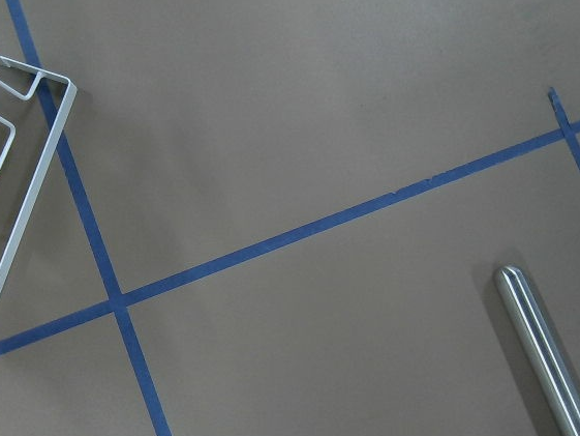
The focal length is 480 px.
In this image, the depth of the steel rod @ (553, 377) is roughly 37 cm.
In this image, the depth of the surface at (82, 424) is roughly 35 cm.
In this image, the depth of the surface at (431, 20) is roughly 42 cm.
